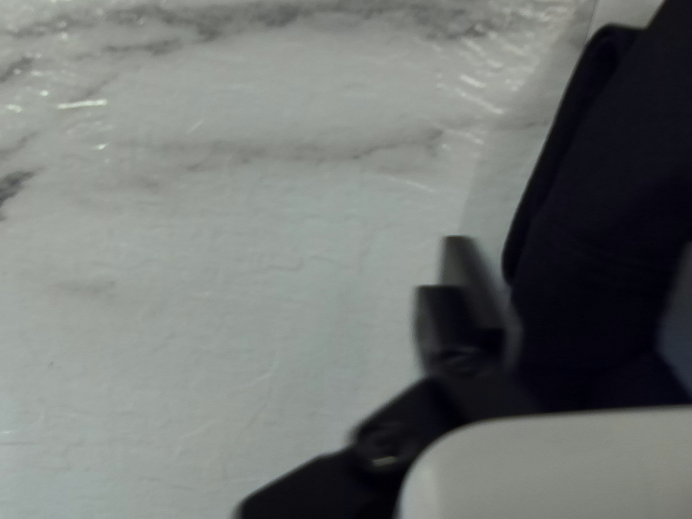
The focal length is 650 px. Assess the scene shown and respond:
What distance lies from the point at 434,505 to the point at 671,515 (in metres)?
0.024

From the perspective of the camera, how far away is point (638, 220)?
0.150 m

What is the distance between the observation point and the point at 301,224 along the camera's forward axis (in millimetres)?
185

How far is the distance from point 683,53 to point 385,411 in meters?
0.105

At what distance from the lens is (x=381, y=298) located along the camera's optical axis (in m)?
0.193

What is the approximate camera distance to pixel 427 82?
179mm

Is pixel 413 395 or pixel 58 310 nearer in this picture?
pixel 413 395

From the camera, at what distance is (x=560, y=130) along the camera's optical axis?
17.6 centimetres

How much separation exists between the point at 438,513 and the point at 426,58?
0.441 feet

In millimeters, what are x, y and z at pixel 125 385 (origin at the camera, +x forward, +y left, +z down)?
(193, 67, 38)

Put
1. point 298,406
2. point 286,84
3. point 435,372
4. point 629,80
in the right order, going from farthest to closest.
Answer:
point 298,406 > point 286,84 > point 629,80 > point 435,372

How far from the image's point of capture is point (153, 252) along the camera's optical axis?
18.3cm

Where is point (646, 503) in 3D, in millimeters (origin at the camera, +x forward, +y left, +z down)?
(70, -32, 26)

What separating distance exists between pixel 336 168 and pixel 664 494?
12.7cm

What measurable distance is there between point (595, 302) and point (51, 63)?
0.494 ft

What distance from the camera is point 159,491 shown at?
20.3 cm

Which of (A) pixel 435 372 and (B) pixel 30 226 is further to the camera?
(B) pixel 30 226

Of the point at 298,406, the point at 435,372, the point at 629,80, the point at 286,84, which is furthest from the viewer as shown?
the point at 298,406

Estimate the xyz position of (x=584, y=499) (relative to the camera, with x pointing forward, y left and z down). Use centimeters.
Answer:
(7.1, -2.6, 2.6)

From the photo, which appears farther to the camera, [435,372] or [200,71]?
[200,71]

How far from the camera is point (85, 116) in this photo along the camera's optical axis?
0.172 metres

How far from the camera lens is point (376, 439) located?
0.336 ft

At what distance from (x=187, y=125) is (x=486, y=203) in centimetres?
8.7
